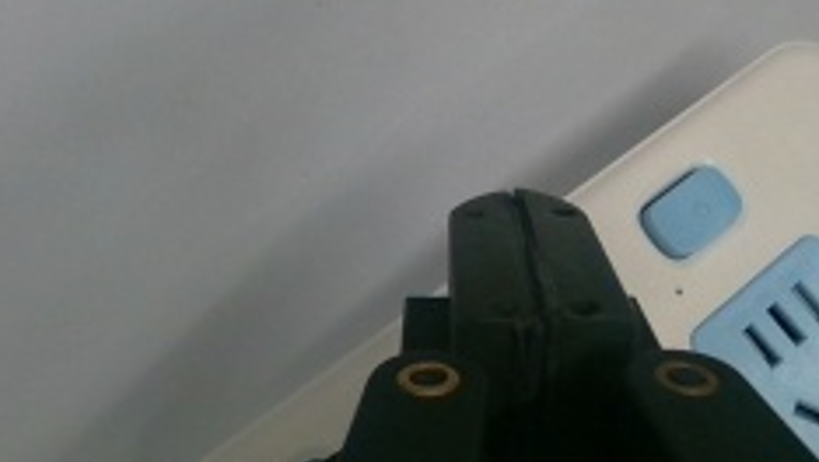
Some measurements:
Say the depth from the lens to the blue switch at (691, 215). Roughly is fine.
It's roughly 14 centimeters from the lens.
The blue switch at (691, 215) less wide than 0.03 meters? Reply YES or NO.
YES
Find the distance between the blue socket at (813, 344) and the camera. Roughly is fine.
13 centimeters.
